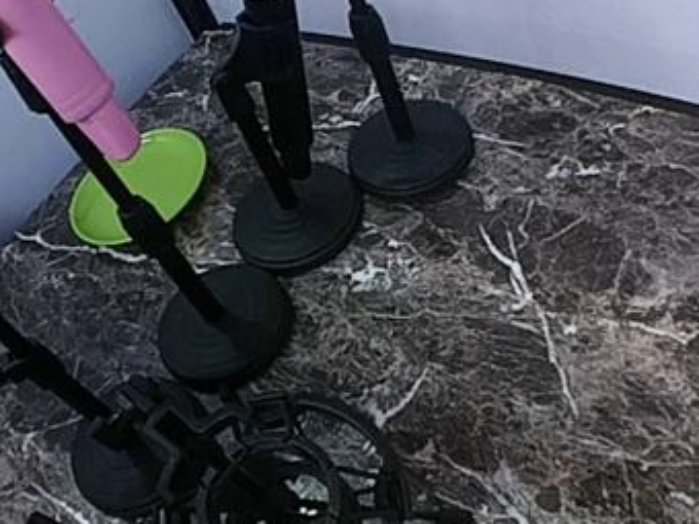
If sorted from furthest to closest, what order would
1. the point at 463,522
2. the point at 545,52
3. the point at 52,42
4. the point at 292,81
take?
the point at 545,52, the point at 292,81, the point at 463,522, the point at 52,42

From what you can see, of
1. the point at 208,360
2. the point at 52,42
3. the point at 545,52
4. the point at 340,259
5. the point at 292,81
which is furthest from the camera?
the point at 545,52

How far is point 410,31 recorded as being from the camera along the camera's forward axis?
692 millimetres

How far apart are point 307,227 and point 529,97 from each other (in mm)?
228

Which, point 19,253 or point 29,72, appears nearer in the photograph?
point 29,72

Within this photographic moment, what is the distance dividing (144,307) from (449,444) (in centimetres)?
28.7

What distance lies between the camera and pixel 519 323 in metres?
0.472

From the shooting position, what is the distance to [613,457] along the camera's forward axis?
0.398 meters

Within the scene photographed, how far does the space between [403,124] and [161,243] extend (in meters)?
0.228

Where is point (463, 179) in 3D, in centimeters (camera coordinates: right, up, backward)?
(9.2, 6.5, -56.2)

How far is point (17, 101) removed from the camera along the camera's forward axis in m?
0.687

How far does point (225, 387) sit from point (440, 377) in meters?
0.155

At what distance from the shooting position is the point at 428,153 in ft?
1.864

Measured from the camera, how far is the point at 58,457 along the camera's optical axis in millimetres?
506

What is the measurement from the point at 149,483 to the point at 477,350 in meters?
0.241

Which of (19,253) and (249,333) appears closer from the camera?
(249,333)

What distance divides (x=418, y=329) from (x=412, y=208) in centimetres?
11.2

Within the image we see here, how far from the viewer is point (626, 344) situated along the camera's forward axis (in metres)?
0.439

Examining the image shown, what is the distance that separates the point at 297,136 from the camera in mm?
513

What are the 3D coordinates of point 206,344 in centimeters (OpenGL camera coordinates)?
(-10.6, -6.2, -51.5)

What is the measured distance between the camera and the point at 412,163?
0.568 metres

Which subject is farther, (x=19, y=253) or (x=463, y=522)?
(x=19, y=253)

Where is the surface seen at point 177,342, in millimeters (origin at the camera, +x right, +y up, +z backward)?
(-130, -62, -524)
